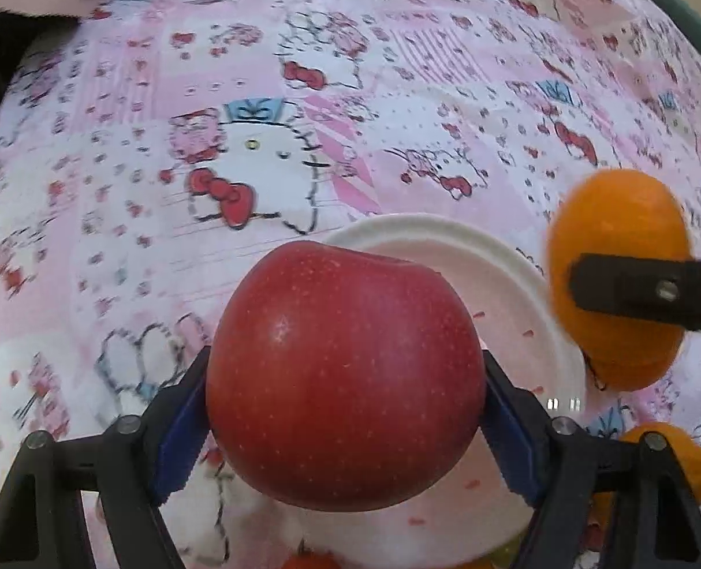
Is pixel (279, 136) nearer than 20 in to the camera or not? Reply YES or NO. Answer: YES.
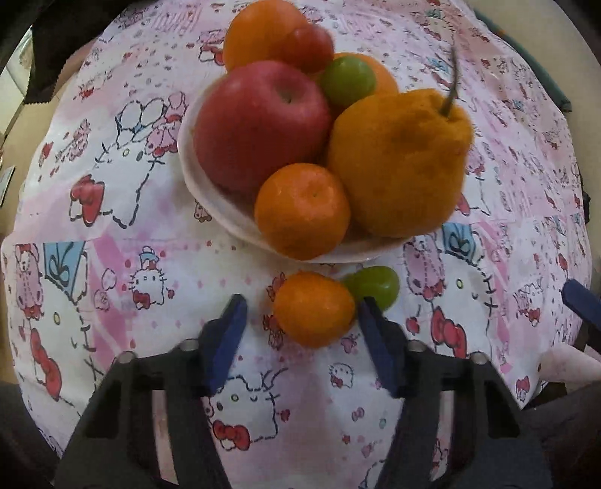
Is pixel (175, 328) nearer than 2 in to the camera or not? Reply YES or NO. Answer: NO.
